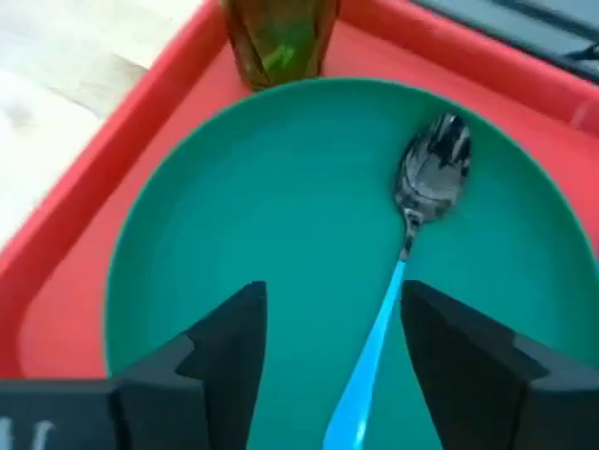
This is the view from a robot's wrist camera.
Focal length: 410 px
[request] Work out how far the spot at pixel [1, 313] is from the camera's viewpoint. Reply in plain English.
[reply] Roughly 0.219 m from the viewpoint.
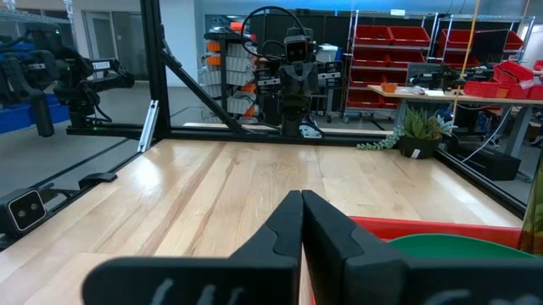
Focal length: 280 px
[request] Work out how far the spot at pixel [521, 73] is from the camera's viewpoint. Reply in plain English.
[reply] Roughly 2.408 m from the viewpoint.
